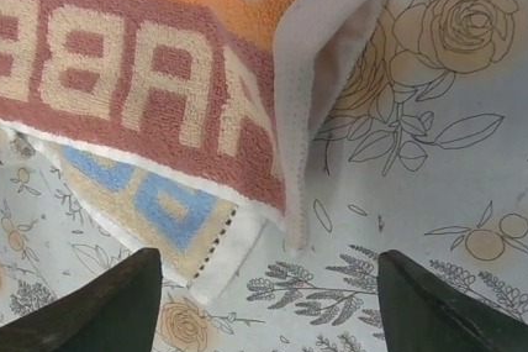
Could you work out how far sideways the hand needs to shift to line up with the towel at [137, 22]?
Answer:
2.0 inches to the left.
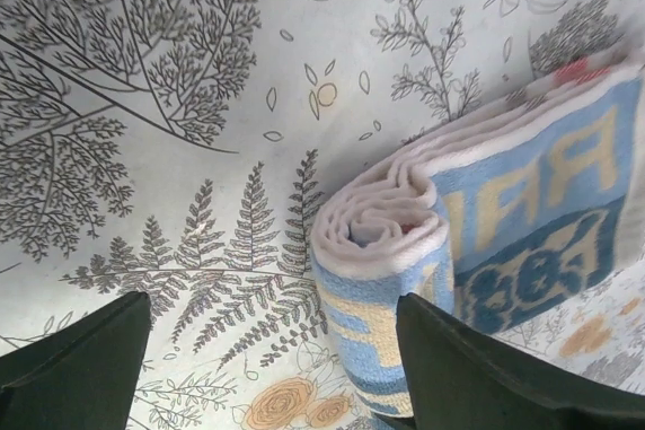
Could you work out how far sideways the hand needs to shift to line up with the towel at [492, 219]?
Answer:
3.7 inches to the right.
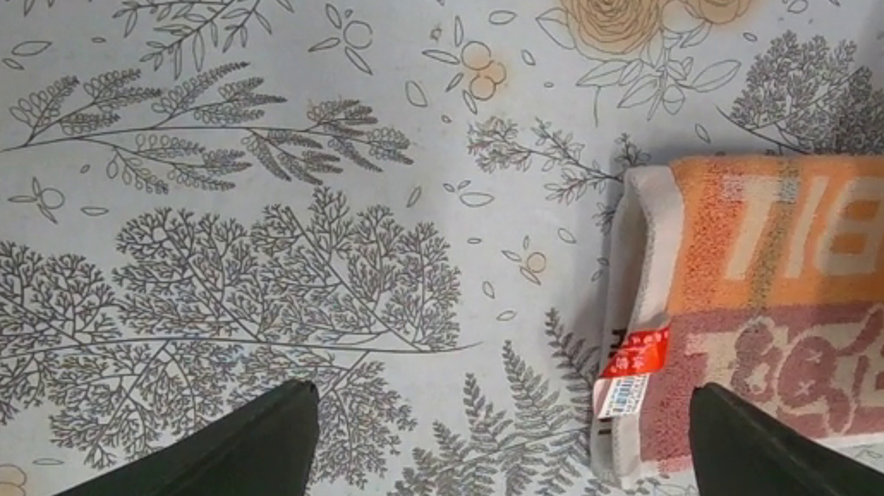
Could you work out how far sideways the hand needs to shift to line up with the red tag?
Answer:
1.8 inches to the right.
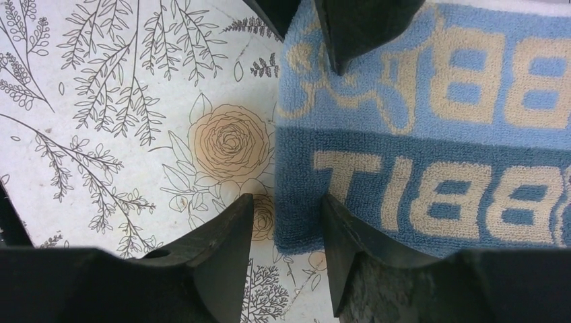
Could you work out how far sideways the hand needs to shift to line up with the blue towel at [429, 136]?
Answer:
2.7 inches to the right.
